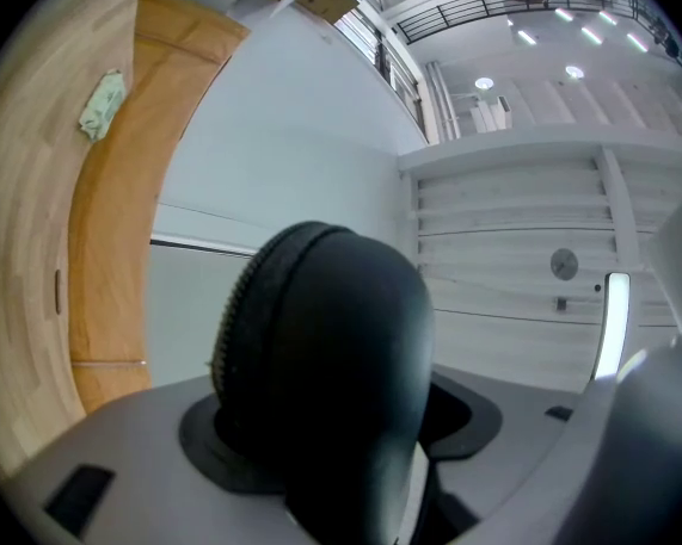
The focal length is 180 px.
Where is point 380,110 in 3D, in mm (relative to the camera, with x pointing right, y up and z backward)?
(375, 1579, -1379)

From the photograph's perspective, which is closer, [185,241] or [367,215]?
[185,241]

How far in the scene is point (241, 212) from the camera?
656mm

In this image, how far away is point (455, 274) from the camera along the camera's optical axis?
1449mm

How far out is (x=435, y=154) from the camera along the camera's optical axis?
4.506ft

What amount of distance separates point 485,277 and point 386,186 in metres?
1.148

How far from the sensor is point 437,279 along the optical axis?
156.0cm

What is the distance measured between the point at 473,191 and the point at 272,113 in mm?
1682

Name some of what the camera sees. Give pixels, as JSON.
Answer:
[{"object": "case", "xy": [332, 390]}]

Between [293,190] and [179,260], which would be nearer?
[179,260]

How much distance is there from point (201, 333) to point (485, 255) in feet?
6.548

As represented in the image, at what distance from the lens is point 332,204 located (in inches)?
40.24

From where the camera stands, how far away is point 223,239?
24.00 inches

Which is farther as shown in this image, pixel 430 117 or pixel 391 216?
pixel 430 117

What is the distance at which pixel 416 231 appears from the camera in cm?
167.9

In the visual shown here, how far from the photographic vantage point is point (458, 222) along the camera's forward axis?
1454mm

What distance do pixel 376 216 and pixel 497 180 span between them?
1.180 metres

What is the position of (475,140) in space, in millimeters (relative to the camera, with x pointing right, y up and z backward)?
(1137, 1134, -1104)
